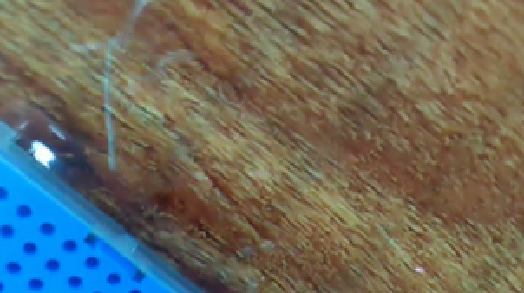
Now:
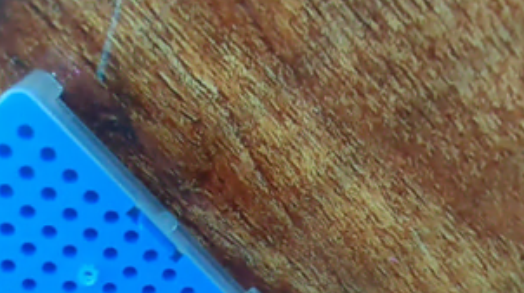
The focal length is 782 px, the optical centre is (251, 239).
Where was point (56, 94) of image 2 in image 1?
[7, 138]
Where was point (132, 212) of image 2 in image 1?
[89, 238]
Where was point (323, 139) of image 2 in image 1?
[273, 148]
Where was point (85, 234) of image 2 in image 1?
[48, 266]
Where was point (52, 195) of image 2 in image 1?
[11, 232]
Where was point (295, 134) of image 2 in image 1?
[245, 147]
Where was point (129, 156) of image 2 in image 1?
[90, 190]
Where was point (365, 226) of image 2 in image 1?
[330, 228]
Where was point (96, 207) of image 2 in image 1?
[54, 238]
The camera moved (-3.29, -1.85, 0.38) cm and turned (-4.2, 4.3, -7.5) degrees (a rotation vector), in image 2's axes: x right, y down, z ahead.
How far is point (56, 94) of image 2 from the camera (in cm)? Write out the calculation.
In image 1: (7, 138)
Lens distortion: small
Corrected for the turn = (7, 138) rotated by (4.2, -4.3, 7.5) degrees = (-43, 39)
Disparity in x = -43 - 56 = -99 px
Pixels from centre = -43 - 251 = -294 px
Depth = (focal length * move right - pixels from centre * move ahead) / disparity = (782 * (-3.29) - (-294) * 0.38) / (-99) = (-2572.78 - (-111.72)) / (-99) = -2461.06 / (-99) = 24.9 cm
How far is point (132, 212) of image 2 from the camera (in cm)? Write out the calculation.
In image 1: (89, 238)
Lens distortion: small
Corrected for the turn = (89, 238) rotated by (4.2, -4.3, 7.5) degrees = (31, 155)
Disparity in x = 31 - 132 = -101 px
Pixels from centre = 31 - 251 = -220 px
Depth = (focal length * move right - pixels from centre * move ahead) / disparity = (782 * (-3.29) - (-220) * 0.38) / (-101) = (-2572.78 - (-83.6)) / (-101) = -2489.18 / (-101) = 24.6 cm
